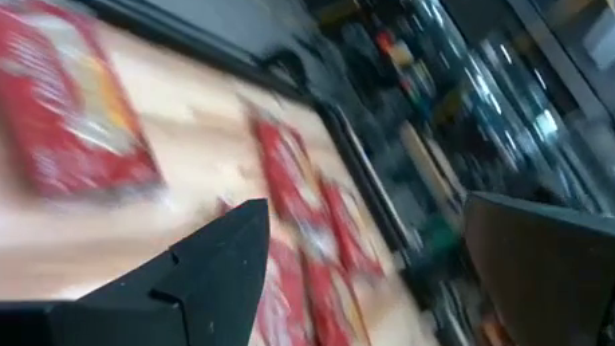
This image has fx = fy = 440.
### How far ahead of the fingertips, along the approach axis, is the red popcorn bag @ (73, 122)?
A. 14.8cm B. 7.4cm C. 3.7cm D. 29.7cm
A.

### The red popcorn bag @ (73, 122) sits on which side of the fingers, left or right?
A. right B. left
B.

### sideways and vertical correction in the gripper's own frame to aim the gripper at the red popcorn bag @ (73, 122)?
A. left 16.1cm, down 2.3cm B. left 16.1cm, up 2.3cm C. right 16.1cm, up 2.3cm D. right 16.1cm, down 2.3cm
A.

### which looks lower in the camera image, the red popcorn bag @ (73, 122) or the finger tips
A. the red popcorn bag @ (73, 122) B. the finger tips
B.

